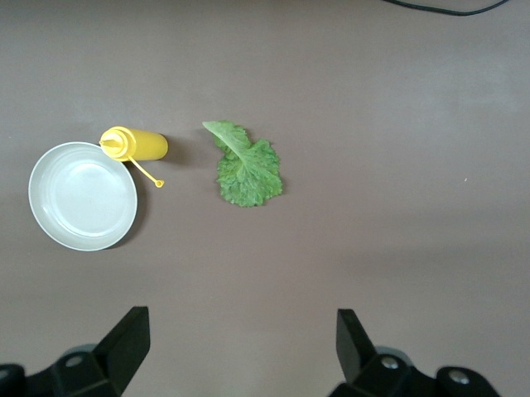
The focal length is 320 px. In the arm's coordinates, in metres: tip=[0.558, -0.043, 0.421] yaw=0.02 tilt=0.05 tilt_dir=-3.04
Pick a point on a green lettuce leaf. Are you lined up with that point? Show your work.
Green lettuce leaf: at (249, 179)
Going straight down, the gripper lands at: (270, 204)
Error right in the image ≈ -0.035 m
Error up in the image ≈ 0.047 m
Image right, in the arm's axes = (cos(yaw), sin(yaw)) = (cos(0.02), sin(0.02)) = (1.000, 0.020)
Image up, in the arm's axes = (-sin(yaw), cos(yaw)) = (-0.020, 1.000)
Move = error right × image right + error up × image up = -0.035 × (1.000, 0.020) + 0.047 × (-0.020, 1.000) = (-0.036, 0.046) m
New position = tip + move = (0.558, -0.043) + (-0.036, 0.046) = (0.522, 0.003) m
Distance to move = √((-0.036)² + 0.046²) = 0.058 m
Lined up (within 0.02 m)? 0.058 ≥ 0.02, so no
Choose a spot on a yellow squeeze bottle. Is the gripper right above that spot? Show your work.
Yellow squeeze bottle: at (124, 144)
Going straight down, the gripper lands at: (270, 204)
Error right in the image ≈ -0.191 m
Error up in the image ≈ 0.104 m
Image right, in the arm's axes = (cos(yaw), sin(yaw)) = (cos(0.02), sin(0.02)) = (1.000, 0.020)
Image up, in the arm's axes = (-sin(yaw), cos(yaw)) = (-0.020, 1.000)
Move = error right × image right + error up × image up = -0.191 × (1.000, 0.020) + 0.104 × (-0.020, 1.000) = (-0.193, 0.100) m
New position = tip + move = (0.558, -0.043) + (-0.193, 0.100) = (0.365, 0.057) m
Distance to move = √((-0.193)² + 0.100²) = 0.217 m
Lined up (within 0.02 m)? 0.217 ≥ 0.02, so no
